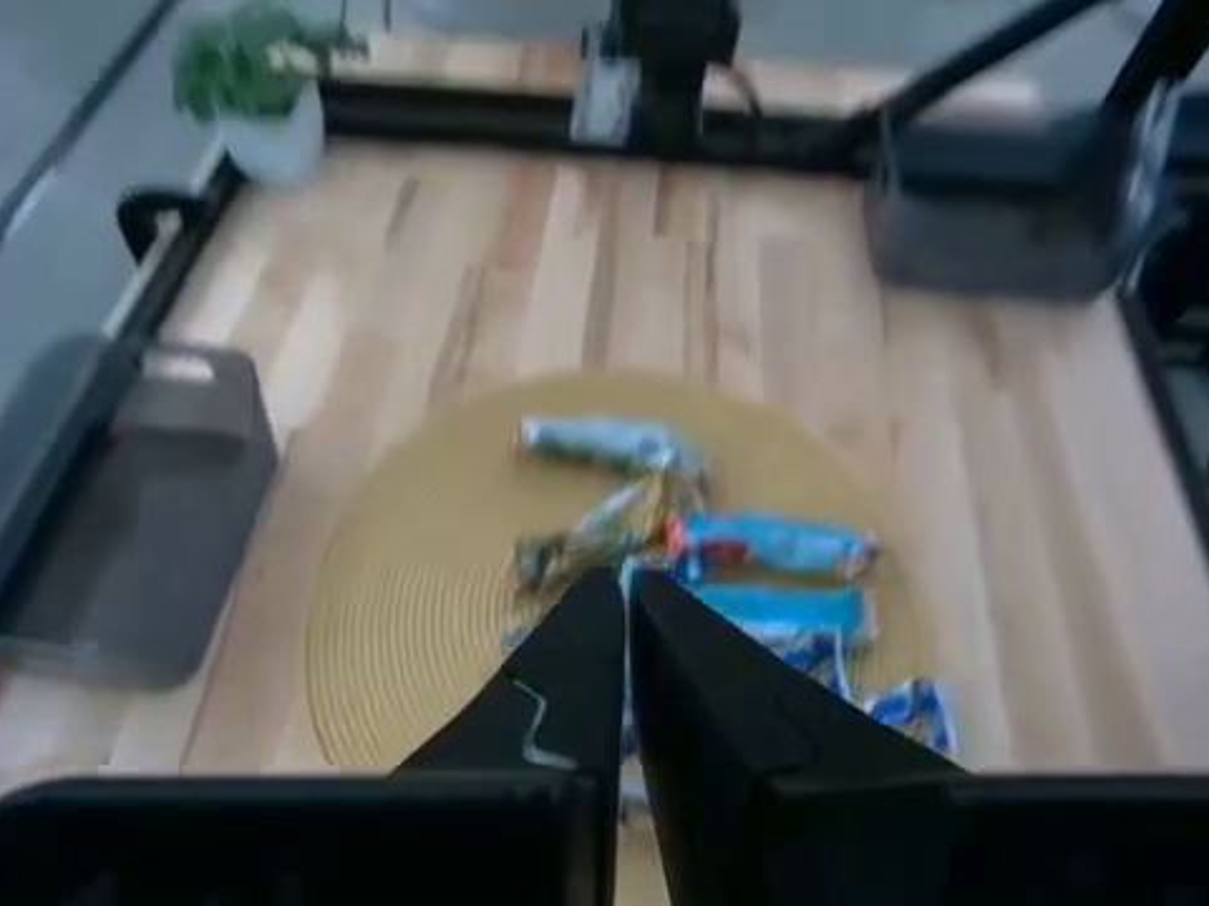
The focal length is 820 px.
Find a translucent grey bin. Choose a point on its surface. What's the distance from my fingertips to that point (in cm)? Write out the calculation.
Where the fingertips would meet: pixel (624, 603), depth: about 11.0 cm
Translucent grey bin: pixel (970, 247), depth: about 60.3 cm
Ahead = object depth - fingertip depth = 60.3 - 11.0 = 49.3 cm
Right of the fingertips: about 30.4 cm
Down from the fingertips: about -17.7 cm
Straight-line distance = sqrt(ahead^2 + right^2 + down^2) = sqrt(49.3^2 + 30.4^2 + (-17.7)^2) = 60.6 cm
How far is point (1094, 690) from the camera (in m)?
0.457
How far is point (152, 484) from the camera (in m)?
0.531
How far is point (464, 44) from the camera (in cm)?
81.6
